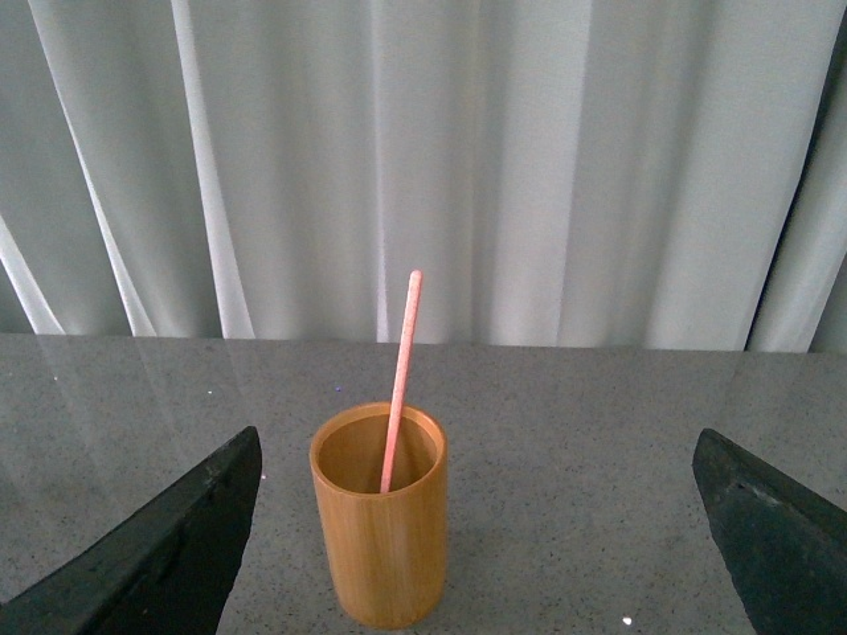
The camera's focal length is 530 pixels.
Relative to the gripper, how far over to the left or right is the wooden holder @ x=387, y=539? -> The side-to-side move that centers the gripper on the wooden holder is 2.9 cm to the left.
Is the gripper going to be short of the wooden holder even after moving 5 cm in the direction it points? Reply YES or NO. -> YES.
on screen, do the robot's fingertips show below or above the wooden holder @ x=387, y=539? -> The robot's fingertips appear above the wooden holder @ x=387, y=539 in the camera image.
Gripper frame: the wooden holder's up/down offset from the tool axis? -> In the tool frame, the wooden holder's up/down displacement from the approach line is 18.6 cm down.
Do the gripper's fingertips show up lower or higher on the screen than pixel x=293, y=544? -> The gripper's fingertips are higher in the photo.
